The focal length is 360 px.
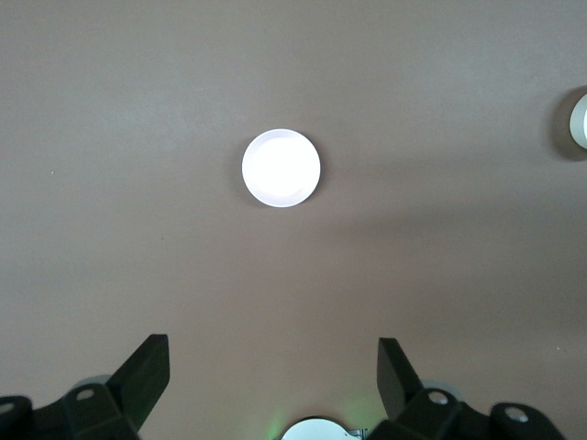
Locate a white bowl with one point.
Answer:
(580, 119)

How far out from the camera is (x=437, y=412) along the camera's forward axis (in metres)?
0.10

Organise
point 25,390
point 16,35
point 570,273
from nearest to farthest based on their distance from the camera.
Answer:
1. point 16,35
2. point 570,273
3. point 25,390

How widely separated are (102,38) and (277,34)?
26.5 centimetres

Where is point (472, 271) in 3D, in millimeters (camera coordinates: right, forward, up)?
(311, 624, -84)

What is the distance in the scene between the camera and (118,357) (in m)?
0.66

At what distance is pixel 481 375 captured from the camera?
0.67 m

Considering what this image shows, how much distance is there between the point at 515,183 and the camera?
1.937ft

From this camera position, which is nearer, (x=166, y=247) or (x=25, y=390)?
(x=166, y=247)

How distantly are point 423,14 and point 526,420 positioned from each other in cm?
58.8

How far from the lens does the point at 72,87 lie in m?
0.55

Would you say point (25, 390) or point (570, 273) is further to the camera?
point (25, 390)

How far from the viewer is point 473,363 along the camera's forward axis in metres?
0.67

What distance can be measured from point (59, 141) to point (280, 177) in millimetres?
360

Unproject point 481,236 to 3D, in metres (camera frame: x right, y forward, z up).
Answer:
(0.319, 0.610, -0.022)

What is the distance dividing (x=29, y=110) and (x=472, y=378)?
900 millimetres

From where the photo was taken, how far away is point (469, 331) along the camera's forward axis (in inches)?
25.57

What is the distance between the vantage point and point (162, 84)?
55.0cm
